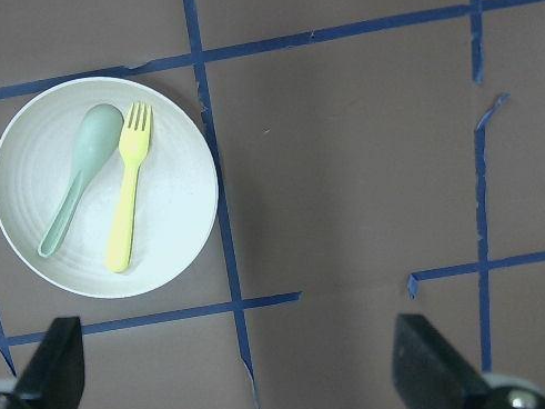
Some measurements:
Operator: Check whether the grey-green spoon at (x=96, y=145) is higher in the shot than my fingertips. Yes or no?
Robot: Yes
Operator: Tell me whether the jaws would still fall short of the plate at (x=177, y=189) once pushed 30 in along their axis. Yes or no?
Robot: No
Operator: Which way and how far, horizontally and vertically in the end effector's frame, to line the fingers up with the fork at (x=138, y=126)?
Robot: 7.2 cm to the left, then 4.2 cm up
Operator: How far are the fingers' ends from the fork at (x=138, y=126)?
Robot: 31.8 cm
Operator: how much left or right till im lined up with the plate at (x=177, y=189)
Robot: 4.0 cm to the left
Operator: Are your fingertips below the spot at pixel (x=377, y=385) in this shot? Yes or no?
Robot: No
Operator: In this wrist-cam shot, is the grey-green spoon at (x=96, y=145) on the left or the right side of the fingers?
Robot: Left
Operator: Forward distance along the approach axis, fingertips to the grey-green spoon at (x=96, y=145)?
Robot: 30.3 cm
